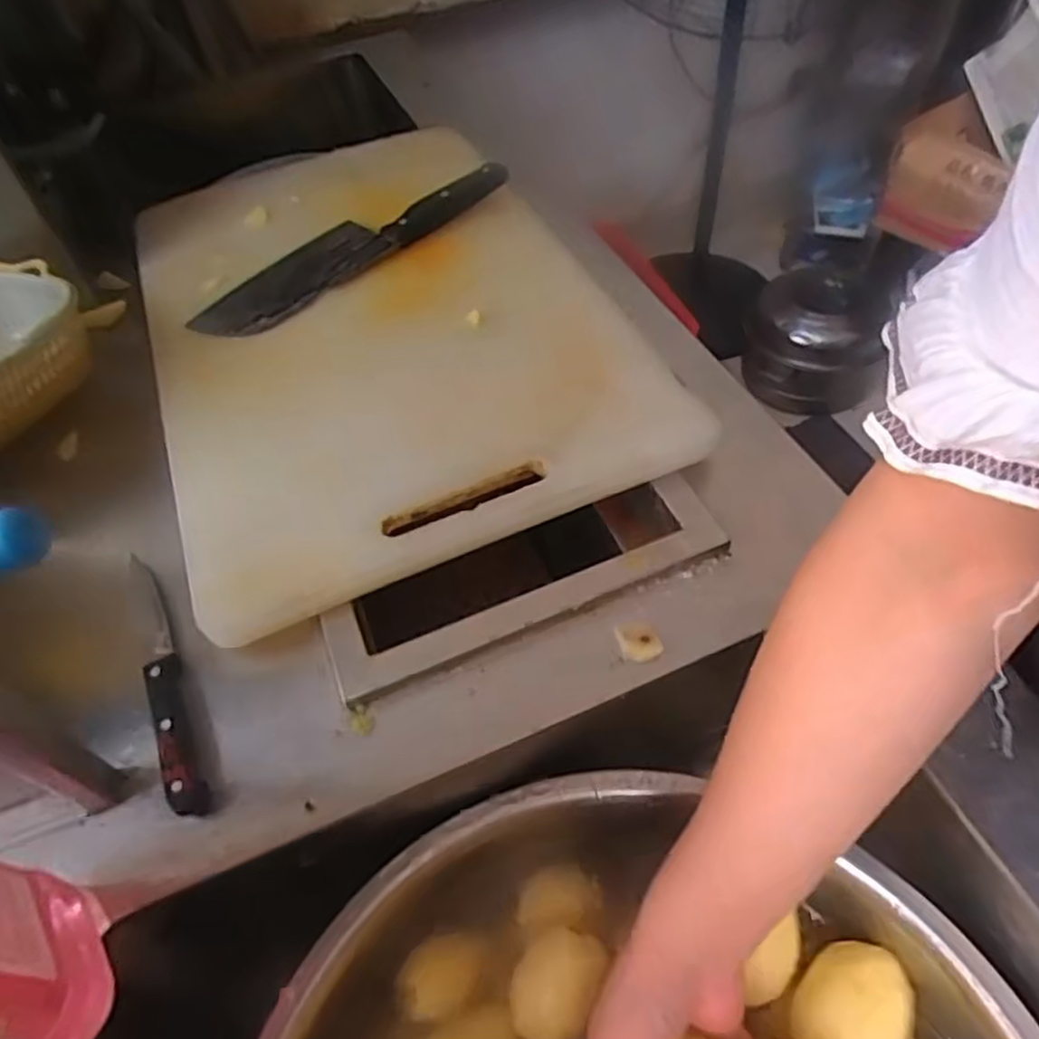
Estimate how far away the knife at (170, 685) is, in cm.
41.6
